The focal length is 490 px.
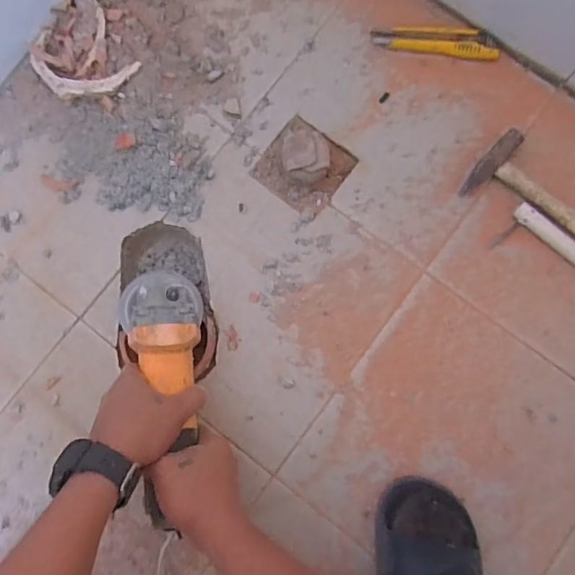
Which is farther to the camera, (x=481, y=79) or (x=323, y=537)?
(x=481, y=79)

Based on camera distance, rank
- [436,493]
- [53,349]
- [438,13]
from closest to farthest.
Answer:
[436,493] < [53,349] < [438,13]

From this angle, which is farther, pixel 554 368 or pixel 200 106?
pixel 200 106

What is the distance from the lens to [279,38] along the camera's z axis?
0.67 meters

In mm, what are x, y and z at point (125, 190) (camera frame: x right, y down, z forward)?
(-207, -124, 625)

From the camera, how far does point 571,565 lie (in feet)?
1.82

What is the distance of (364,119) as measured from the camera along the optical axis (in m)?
0.64

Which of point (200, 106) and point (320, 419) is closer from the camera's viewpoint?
point (320, 419)

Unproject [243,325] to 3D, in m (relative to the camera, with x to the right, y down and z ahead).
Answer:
(-0.053, 0.046, 0.596)

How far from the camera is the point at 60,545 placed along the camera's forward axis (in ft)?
1.13

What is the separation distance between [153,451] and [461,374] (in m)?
0.36

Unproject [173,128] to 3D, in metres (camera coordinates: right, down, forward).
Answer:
(-0.148, -0.207, 0.638)

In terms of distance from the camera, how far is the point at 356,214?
2.035ft

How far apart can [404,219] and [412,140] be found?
108 millimetres

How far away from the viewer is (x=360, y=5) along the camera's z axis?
2.214 ft

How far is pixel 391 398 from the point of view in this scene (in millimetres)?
582

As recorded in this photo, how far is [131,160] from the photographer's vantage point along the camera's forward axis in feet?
2.07

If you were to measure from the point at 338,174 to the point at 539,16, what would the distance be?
30.7cm

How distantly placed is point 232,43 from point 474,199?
1.260ft

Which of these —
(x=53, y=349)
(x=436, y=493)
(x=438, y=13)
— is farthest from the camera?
(x=438, y=13)

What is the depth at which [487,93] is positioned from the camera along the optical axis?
0.65 m

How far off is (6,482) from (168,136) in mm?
464

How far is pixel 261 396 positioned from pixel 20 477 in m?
0.30
